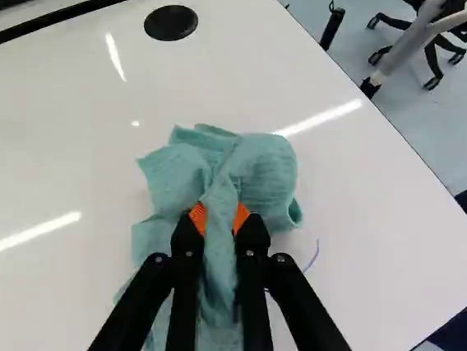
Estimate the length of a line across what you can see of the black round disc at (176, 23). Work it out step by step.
Real size: about 8.9 cm
Opposite edges: (144, 23), (197, 23)
Size in the image = 197 - 144 = 53 px
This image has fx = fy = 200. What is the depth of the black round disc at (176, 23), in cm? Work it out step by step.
Depth = focal length * real size / size in the image = 200 * 8.9 / 53 = 33.6 cm
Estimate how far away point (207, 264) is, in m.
0.112
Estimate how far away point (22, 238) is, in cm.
20.4
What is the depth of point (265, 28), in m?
0.318
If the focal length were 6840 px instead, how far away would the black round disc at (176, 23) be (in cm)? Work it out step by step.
Depth = focal length * real size / size in the image = 6840 * 8.9 / 53 = 1148.6 cm
